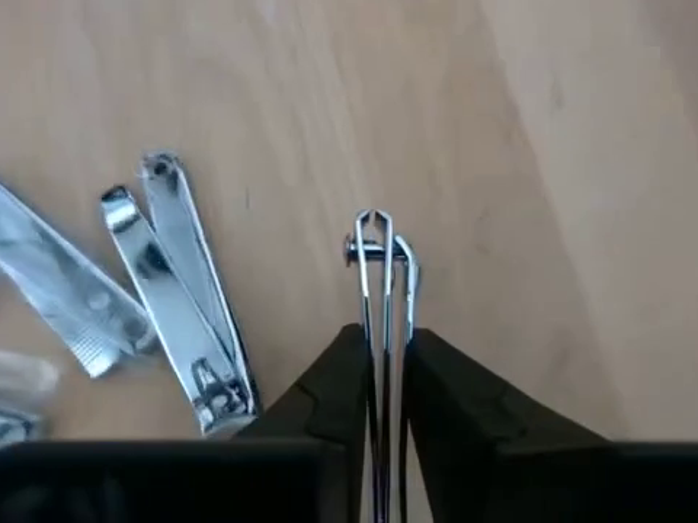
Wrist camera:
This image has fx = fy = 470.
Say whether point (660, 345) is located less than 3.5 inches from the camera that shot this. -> no
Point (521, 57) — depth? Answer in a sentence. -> As far as I can tell, point (521, 57) is 5.6 inches from the camera.
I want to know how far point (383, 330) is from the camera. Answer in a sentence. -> Seen from the camera, point (383, 330) lies at a depth of 4.8 inches.
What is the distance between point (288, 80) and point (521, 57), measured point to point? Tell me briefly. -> Point (288, 80) and point (521, 57) sit about 2.8 inches from each other.
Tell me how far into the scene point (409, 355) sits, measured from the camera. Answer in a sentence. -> The distance between the camera and point (409, 355) comes out to 3.7 inches.
